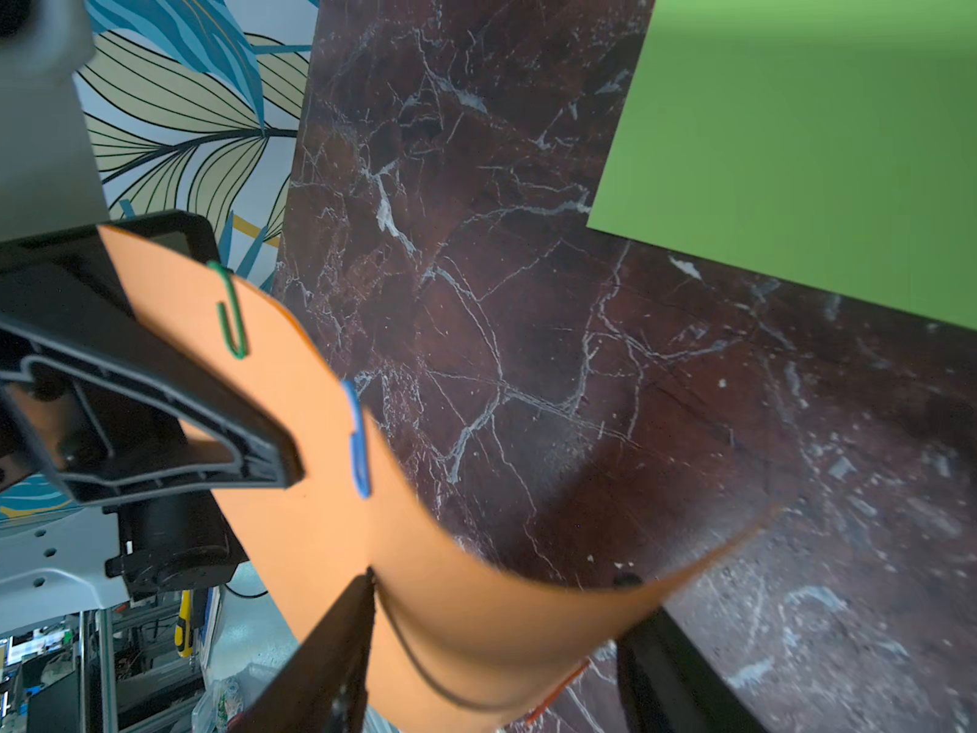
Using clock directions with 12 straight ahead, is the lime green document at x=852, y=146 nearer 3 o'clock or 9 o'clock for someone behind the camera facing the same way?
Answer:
3 o'clock
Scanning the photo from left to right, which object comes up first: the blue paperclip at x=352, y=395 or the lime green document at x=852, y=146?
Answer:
the blue paperclip
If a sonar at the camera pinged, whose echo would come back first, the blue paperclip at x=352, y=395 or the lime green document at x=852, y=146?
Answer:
the blue paperclip
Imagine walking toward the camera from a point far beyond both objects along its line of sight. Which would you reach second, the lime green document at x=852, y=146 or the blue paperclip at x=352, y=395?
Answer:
the blue paperclip
